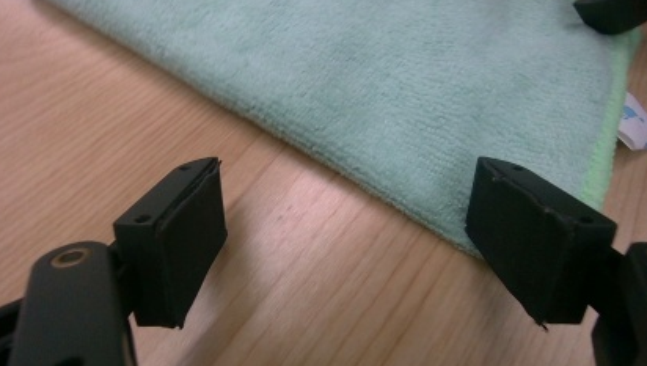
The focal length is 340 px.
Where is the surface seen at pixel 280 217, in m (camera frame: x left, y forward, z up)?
(0.014, 0.108, -0.011)

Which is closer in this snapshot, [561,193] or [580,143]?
[561,193]

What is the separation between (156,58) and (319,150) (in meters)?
0.077

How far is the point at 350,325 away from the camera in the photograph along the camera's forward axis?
0.314 ft

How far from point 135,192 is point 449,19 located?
132 millimetres

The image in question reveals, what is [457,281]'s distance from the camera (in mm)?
100

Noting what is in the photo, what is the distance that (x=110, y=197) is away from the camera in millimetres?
112

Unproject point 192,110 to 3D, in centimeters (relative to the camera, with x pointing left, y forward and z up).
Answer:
(4.8, 12.5, 2.7)

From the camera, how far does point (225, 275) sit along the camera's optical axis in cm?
10.1

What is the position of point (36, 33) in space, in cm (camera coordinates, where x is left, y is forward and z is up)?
(11.9, 14.2, 6.2)

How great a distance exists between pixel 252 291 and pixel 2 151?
10.3cm

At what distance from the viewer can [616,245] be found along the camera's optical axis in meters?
0.102

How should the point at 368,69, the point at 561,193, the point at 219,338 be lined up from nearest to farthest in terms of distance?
the point at 561,193 → the point at 219,338 → the point at 368,69

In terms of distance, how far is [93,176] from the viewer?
11.5cm

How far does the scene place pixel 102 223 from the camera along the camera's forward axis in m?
0.108

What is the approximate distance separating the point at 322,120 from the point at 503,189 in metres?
0.057

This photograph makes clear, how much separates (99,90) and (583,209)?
0.155 metres

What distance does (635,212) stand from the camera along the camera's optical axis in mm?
109

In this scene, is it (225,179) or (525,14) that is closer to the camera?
(225,179)

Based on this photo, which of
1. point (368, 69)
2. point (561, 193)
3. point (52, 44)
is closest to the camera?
point (561, 193)

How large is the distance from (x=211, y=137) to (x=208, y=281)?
0.164 feet

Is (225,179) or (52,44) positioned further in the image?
(52,44)

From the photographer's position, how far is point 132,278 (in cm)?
6.5
